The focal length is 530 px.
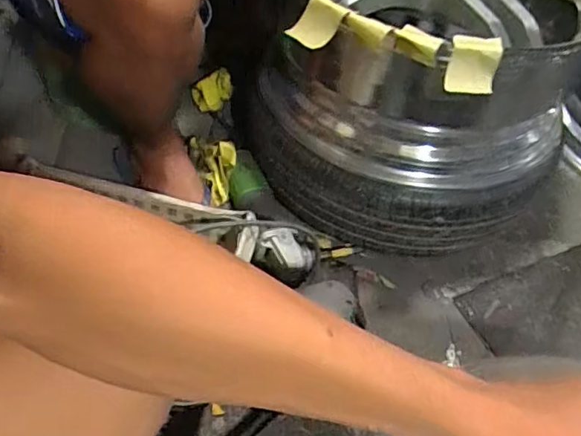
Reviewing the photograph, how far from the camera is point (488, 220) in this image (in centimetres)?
77.7

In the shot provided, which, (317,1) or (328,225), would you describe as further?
(328,225)

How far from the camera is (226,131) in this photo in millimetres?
984

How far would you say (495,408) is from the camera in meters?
0.256

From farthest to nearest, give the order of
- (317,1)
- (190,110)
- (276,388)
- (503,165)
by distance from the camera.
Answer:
(190,110), (503,165), (317,1), (276,388)

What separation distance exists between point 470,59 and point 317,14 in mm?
180

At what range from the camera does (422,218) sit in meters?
0.757

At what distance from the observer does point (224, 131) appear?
0.991m

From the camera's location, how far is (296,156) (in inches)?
31.61

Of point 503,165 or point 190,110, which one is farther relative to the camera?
point 190,110

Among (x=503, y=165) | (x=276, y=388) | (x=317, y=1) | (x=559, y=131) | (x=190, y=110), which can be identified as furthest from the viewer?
(x=190, y=110)

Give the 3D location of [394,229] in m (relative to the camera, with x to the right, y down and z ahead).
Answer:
(0.148, 0.014, 0.773)

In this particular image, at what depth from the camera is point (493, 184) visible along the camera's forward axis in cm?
73.8

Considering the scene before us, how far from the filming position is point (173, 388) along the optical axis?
0.247 metres

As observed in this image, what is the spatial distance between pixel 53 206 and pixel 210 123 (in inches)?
32.42

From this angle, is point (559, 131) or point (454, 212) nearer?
point (454, 212)

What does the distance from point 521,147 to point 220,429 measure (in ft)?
1.787

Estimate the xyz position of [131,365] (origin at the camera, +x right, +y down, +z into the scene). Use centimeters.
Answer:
(-7.1, 6.4, 23.5)

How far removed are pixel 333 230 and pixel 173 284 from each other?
618 mm

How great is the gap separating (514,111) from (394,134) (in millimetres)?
153

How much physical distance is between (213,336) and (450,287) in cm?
66.9

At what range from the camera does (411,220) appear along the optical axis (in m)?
0.757

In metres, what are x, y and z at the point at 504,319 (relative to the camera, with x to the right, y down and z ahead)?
(0.314, 0.147, 0.811)
